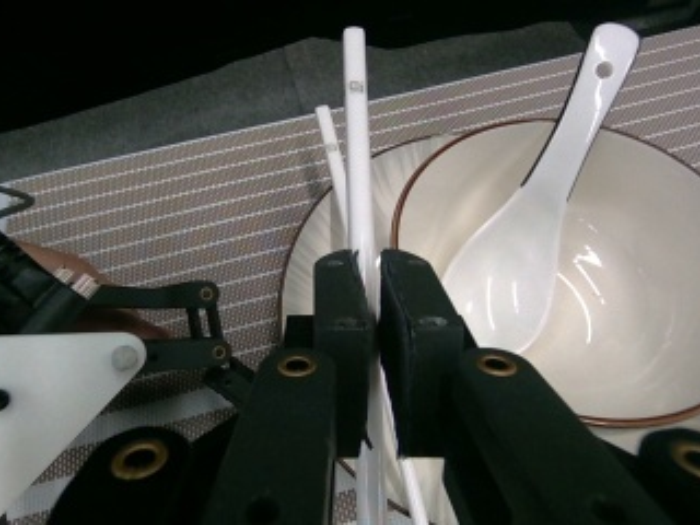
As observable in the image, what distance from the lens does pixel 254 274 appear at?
9.40 inches

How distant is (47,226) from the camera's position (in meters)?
0.259

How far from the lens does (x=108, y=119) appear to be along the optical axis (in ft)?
3.576

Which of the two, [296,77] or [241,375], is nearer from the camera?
[241,375]

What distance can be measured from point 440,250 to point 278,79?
103.1cm

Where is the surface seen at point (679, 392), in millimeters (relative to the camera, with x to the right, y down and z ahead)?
(96, 38, 143)

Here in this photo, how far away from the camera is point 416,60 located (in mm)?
1132

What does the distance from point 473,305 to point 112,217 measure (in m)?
0.199

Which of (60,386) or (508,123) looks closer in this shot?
(60,386)

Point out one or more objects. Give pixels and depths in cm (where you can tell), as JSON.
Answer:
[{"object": "long thin white plastic chopstick", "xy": [355, 132]}, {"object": "brown-rimmed white ceramic bowl", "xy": [655, 285], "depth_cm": 18.3}, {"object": "white ceramic soup spoon", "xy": [534, 206], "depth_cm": 18.7}]

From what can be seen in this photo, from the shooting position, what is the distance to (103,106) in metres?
1.101

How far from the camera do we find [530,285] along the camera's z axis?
19.1cm

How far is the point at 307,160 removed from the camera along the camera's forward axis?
27.4 cm

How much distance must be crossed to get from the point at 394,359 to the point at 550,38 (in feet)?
4.408

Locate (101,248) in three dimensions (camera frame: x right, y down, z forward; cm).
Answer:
(-13.4, -0.8, 25.1)

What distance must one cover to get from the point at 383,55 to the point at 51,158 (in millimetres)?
810

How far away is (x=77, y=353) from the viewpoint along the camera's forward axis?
0.313ft

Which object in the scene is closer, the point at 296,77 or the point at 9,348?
the point at 9,348
